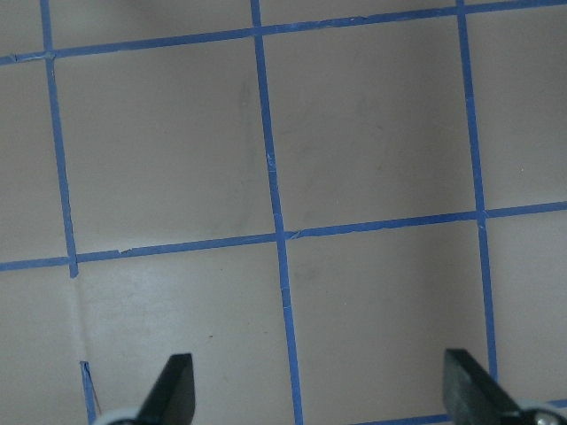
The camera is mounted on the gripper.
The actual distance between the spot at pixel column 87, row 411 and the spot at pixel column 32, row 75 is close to 401 mm.
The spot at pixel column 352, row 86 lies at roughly 478 mm from the camera.
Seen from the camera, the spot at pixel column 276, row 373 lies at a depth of 491 mm.
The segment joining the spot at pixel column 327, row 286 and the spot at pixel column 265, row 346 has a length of 103 mm.
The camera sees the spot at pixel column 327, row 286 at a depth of 488 mm.
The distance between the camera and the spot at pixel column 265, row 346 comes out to 490 mm.
